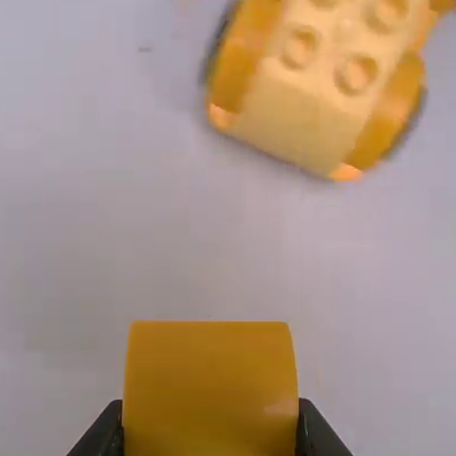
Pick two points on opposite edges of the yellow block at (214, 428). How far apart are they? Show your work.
Real span ≈ 3.1 cm
Opposite edges: (124, 428), (295, 428)
Span in the image = 295 − 124 = 171 px
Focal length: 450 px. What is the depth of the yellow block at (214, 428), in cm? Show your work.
Depth = focal length × real span / span in the image = 450 × 3.1 / 171 = 8.2 cm
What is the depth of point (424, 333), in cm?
16.1
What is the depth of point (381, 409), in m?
0.17
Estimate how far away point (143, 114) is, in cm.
15.2
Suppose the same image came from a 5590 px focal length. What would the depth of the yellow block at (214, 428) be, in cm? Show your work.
Depth = focal length × real span / span in the image = 5590 × 3.1 / 171 = 101.3 cm
